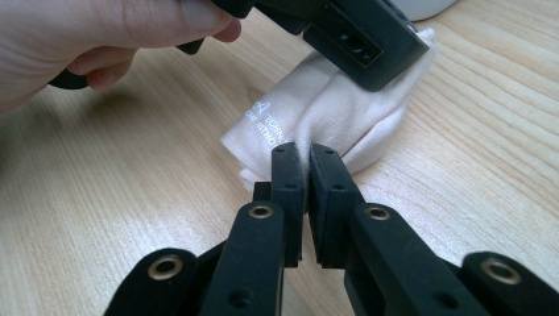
Question: how far away is the surface at 189,204 from the camera in this shot
Answer: About 12 cm

Question: Camera-to-small cream cloth near 343,112 range?
Answer: About 9 cm

Question: Any idea how far the small cream cloth near 343,112 is from the surface at 392,186?
Answer: About 5 cm

Question: From where this photo was taken, how far away is the surface at 533,252?
Answer: About 10 cm

